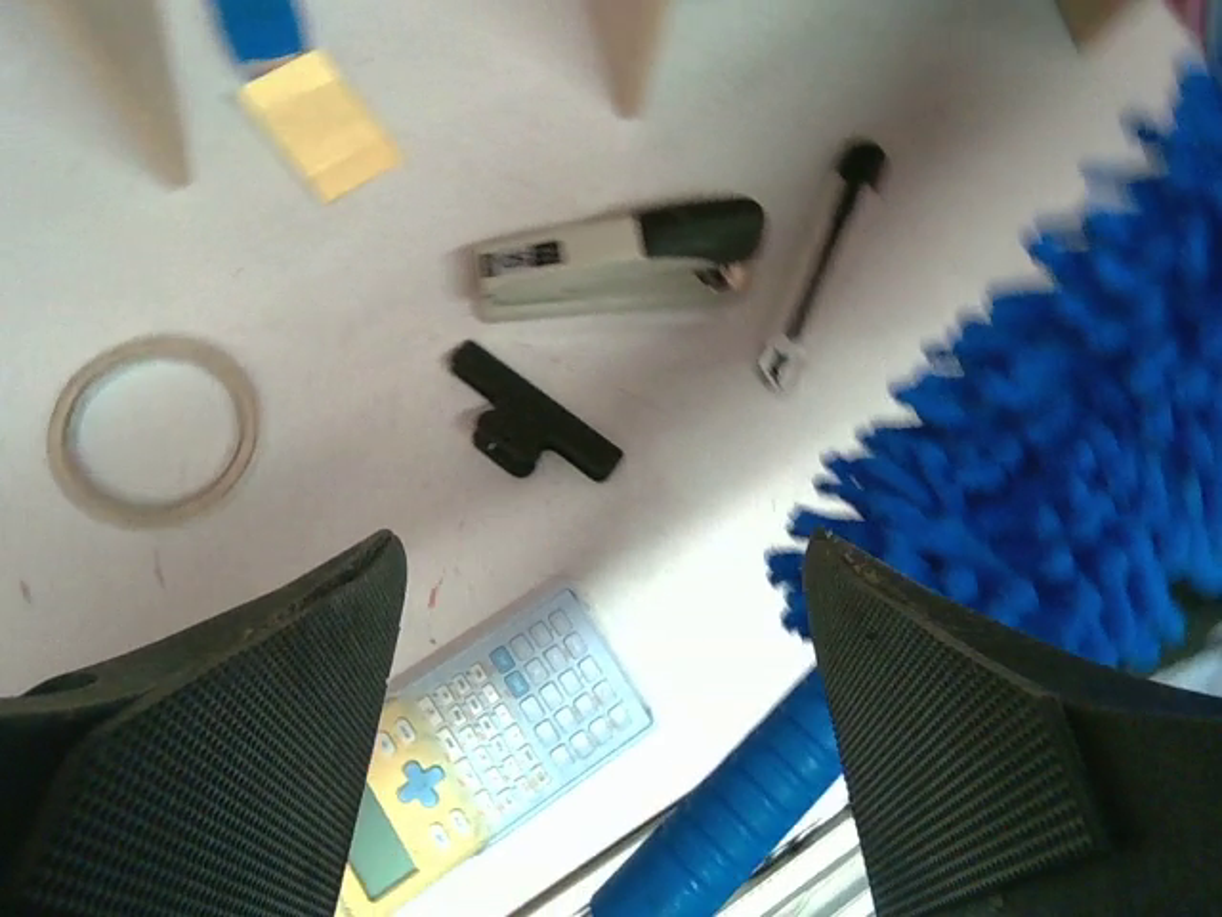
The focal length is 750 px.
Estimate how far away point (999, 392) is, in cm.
19.5
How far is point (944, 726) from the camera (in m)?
0.09
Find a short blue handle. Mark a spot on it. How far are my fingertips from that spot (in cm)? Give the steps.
Where the fingertips would meet: at (602, 548), depth ≈ 14.9 cm
Short blue handle: at (739, 812), depth ≈ 18.8 cm
Forward = object depth − fingertip depth = 18.8 − 14.9 = 3.9 cm
Right of the fingertips ≈ 3.4 cm
Down from the fingertips ≈ 7.1 cm
Straight-line distance = √(forward² + right² + down²) = √(3.9² + 3.4² + 7.1²) = 8.8 cm
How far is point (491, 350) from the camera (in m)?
0.40
